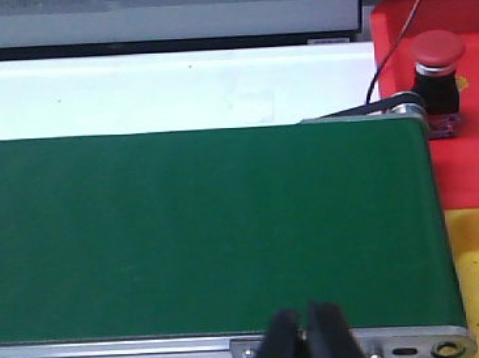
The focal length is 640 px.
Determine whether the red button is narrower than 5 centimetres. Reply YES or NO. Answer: YES
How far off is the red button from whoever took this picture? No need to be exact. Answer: Depth: 44 centimetres.
